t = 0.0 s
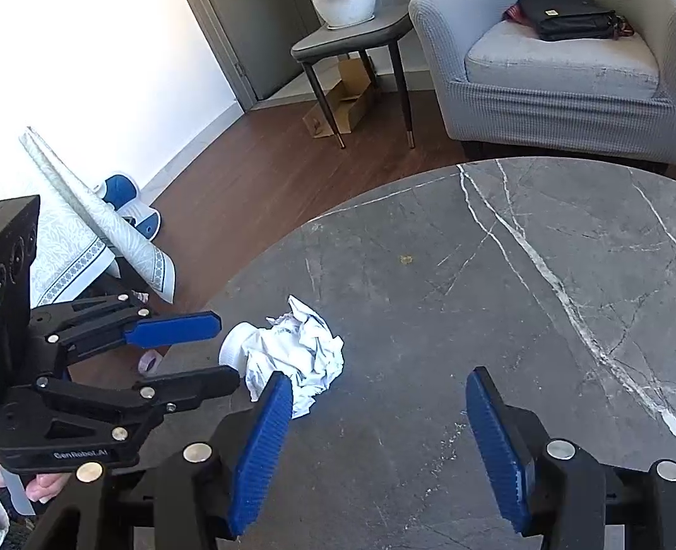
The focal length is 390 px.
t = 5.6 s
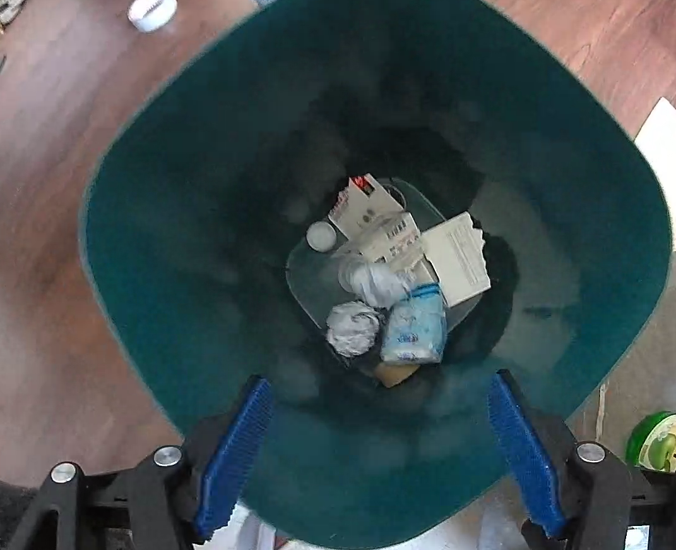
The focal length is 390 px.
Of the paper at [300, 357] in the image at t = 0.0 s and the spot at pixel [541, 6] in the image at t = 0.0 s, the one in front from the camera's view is the paper at [300, 357] in the image at t = 0.0 s.
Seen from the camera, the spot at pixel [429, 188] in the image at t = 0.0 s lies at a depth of 0.268 m.
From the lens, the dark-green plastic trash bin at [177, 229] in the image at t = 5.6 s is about 0.227 m away.
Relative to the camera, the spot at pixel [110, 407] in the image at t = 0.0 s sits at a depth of 0.145 m.
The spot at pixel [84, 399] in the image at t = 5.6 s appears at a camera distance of 0.471 m.
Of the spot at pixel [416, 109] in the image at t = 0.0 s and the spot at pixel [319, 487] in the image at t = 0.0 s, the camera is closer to the spot at pixel [319, 487] in the image at t = 0.0 s.
